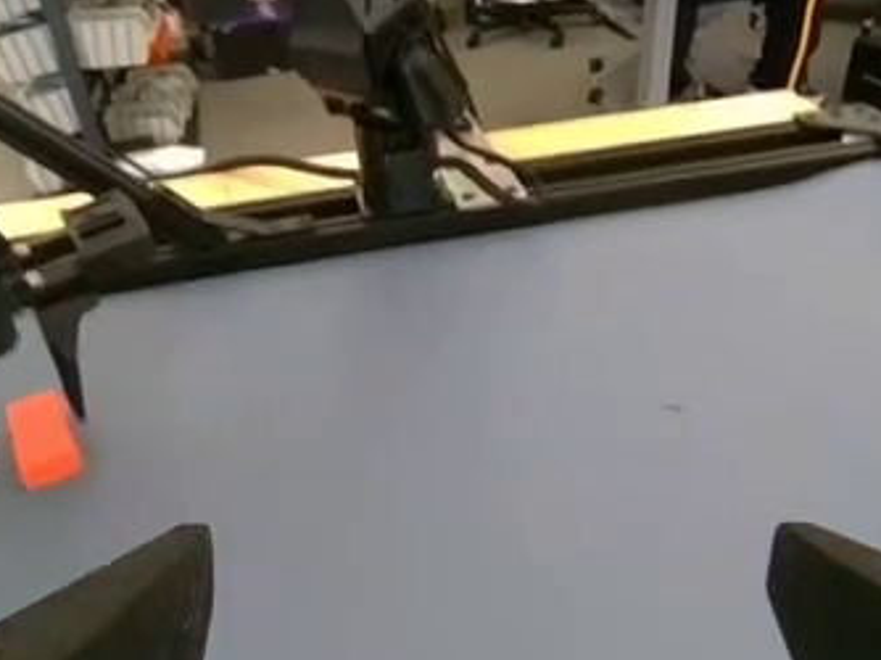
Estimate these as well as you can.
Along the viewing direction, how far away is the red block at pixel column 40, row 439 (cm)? It's 42.1 cm away.
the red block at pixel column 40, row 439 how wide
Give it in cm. Around 3.1 cm, I'd say.
